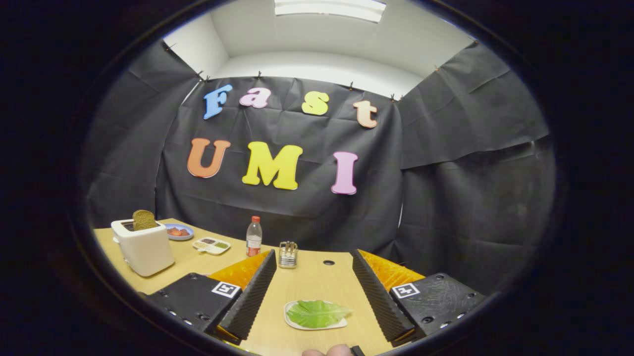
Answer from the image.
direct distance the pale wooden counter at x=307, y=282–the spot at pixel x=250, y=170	79.3 centimeters
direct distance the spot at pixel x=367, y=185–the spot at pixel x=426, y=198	40.6 centimeters
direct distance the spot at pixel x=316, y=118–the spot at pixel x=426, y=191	90.4 centimeters
